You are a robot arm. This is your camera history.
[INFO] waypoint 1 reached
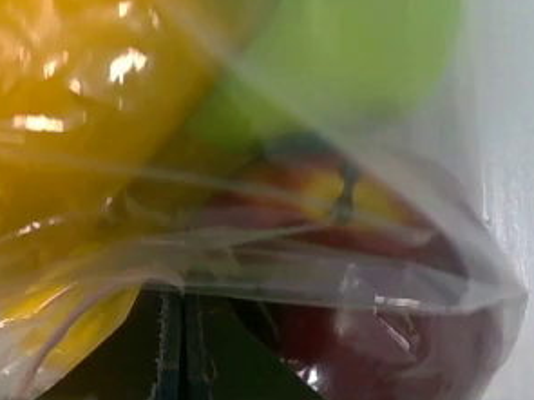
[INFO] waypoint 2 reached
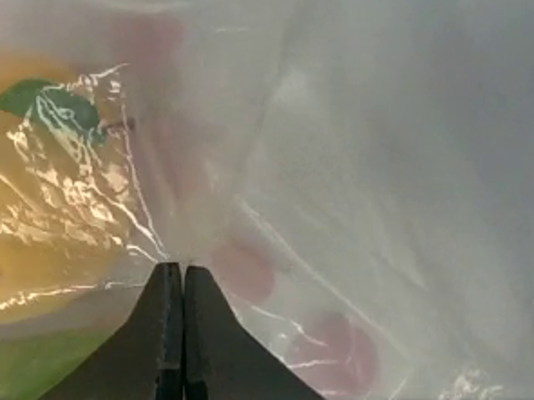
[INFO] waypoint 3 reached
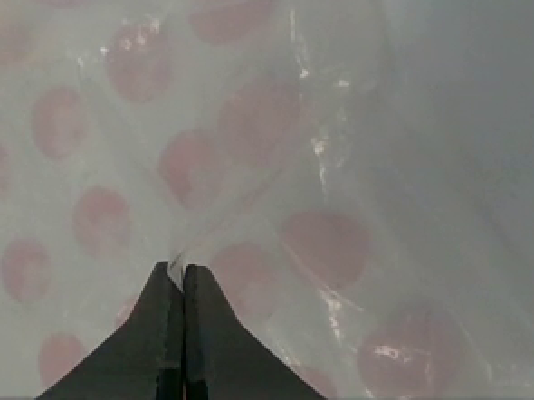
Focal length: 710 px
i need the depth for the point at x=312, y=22 I'd say 211 mm.
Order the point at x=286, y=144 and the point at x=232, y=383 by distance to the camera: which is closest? The closer one is the point at x=232, y=383.
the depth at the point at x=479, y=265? The point at x=479, y=265 sits about 196 mm away.
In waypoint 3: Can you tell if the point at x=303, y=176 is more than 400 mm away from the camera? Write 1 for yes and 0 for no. 0
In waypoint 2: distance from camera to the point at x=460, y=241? Roughly 180 mm.
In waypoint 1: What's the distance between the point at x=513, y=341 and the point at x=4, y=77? 158 mm or so.
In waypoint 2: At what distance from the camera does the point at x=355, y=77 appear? Somewhere near 184 mm.
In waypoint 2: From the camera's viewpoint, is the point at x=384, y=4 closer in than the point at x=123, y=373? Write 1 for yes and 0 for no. 0
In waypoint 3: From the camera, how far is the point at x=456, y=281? Estimated at 199 mm.
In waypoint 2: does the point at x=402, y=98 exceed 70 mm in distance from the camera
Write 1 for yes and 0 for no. 1
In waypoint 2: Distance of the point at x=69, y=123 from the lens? Estimated at 164 mm.
